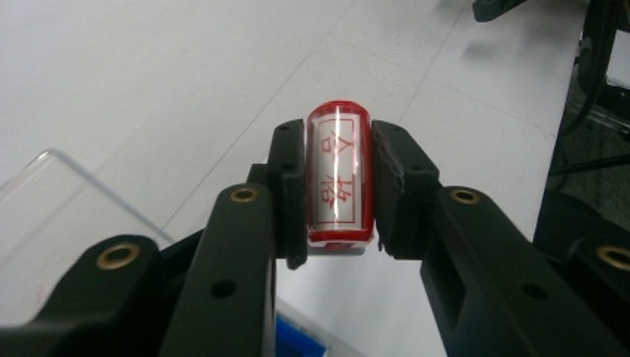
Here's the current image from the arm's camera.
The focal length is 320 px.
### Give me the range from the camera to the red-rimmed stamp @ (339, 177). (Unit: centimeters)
Roughly 10.3 centimeters.

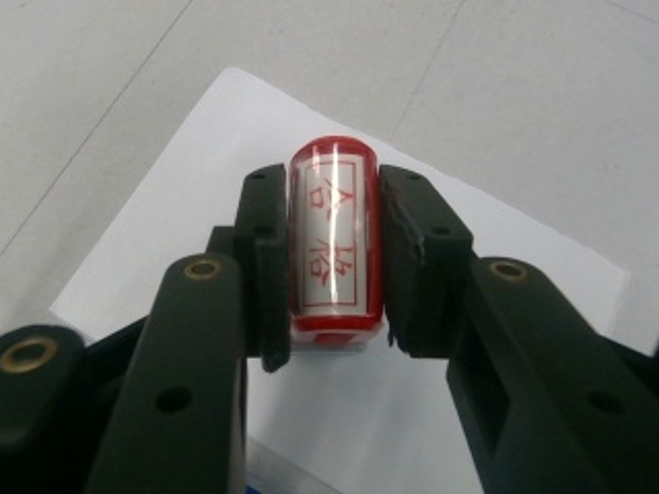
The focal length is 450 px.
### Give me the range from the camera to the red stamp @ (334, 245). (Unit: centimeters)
Roughly 10.3 centimeters.

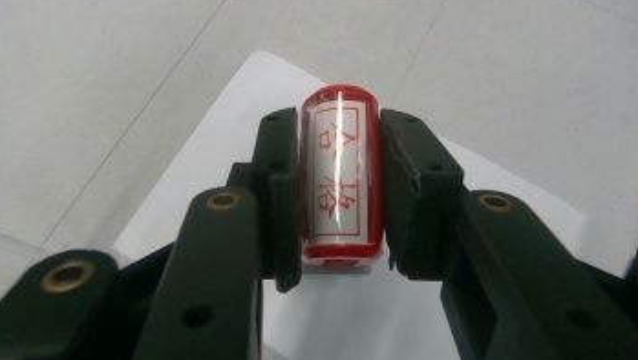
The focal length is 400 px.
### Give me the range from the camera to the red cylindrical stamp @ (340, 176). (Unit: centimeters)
Roughly 10.3 centimeters.

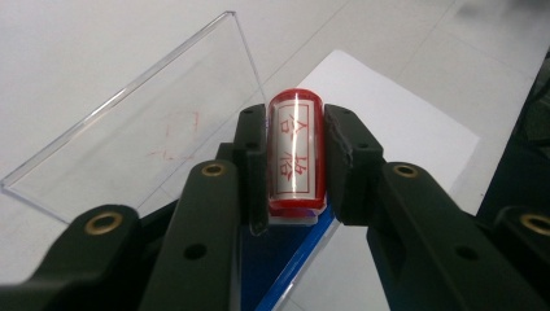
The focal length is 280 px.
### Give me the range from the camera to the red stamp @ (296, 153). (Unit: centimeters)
Roughly 10.3 centimeters.

